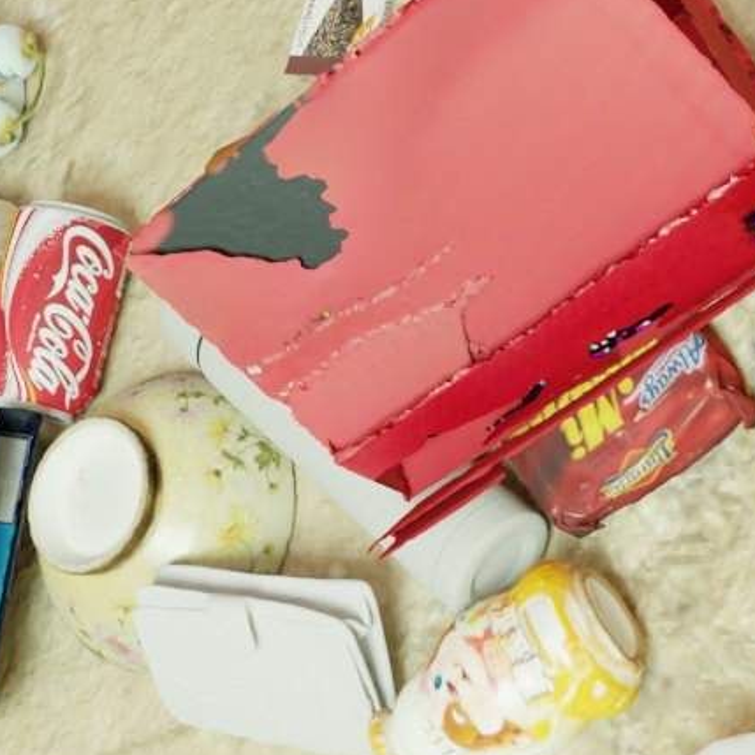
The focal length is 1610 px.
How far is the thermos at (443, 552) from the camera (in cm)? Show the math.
Opposite edges: (160, 301), (485, 597)
True size across the view ≈ 19.5 cm
Size in pixels = sqrt((485 - 160)^2 + (597 - 301)^2) = 440 px
Depth = focal length * true size / size in pixels = 1610 * 19.5 / 440 = 71.4 cm
